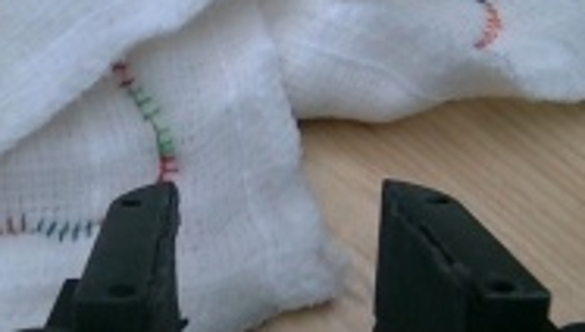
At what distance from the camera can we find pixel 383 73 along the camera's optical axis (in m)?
0.147

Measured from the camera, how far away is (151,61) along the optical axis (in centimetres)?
13.2

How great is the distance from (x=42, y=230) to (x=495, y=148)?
3.97 inches

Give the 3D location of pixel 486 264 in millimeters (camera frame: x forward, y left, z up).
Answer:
(75, -21, -11)

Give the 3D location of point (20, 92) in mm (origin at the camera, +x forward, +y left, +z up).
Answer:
(123, 51, 14)

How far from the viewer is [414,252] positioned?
84mm

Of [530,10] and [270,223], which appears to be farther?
[530,10]

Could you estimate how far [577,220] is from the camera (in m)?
0.153

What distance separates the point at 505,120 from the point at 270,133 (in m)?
0.060

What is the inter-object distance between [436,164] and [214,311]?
61 mm

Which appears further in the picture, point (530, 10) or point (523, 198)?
point (530, 10)

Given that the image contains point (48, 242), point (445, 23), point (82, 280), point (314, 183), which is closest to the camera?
point (82, 280)

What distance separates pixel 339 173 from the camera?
0.494 feet

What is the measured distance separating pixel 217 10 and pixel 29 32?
0.120 ft

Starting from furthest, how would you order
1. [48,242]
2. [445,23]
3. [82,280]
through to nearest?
[445,23], [48,242], [82,280]

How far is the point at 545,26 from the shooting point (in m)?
0.177

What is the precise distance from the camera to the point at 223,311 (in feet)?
0.425

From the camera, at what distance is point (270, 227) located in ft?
0.449

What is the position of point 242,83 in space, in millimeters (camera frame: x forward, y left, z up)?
(137, 10, 17)

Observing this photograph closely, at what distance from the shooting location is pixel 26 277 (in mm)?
119

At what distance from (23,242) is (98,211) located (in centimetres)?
1.6

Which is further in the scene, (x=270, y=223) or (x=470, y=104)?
(x=470, y=104)
